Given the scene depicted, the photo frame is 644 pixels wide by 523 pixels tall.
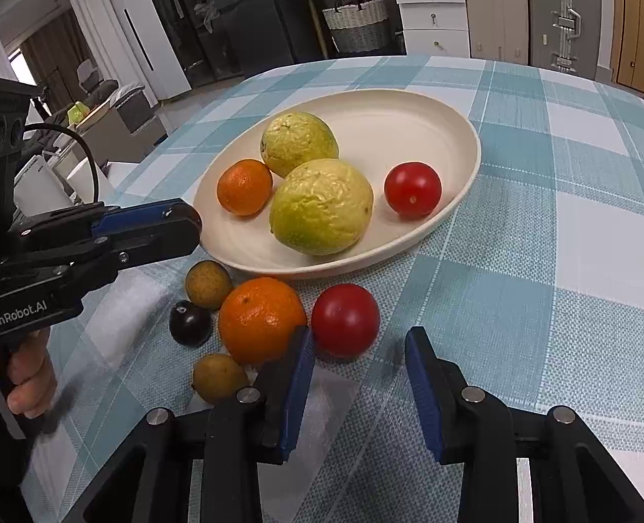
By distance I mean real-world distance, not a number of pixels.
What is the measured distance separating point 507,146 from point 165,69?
3.313m

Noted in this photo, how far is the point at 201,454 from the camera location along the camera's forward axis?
67 mm

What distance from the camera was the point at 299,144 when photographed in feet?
0.591

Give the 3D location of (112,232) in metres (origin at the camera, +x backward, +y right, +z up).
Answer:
(-0.118, -0.097, 0.013)

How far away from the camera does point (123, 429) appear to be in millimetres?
140

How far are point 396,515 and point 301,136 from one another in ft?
0.656

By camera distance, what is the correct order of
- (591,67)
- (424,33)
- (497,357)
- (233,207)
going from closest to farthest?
(497,357) → (233,207) → (591,67) → (424,33)

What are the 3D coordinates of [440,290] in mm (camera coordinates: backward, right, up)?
(-139, 56, -14)

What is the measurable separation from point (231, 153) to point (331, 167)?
0.140 meters

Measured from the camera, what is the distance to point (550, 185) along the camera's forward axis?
0.155m

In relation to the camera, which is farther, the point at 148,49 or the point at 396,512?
the point at 148,49

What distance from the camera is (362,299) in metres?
0.120

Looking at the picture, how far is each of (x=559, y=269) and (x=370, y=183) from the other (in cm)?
12.6

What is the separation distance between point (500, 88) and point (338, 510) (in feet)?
1.205

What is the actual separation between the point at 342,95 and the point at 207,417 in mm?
265

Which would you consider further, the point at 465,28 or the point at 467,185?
the point at 465,28

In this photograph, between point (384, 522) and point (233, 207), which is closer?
point (384, 522)

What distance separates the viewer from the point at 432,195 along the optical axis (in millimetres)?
147

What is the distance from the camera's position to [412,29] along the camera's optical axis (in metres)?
1.211

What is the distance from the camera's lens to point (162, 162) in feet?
1.183

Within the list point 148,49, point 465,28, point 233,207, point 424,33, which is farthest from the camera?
point 148,49

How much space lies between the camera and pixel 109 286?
230mm

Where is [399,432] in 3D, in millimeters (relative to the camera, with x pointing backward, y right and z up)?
(-106, 29, -68)
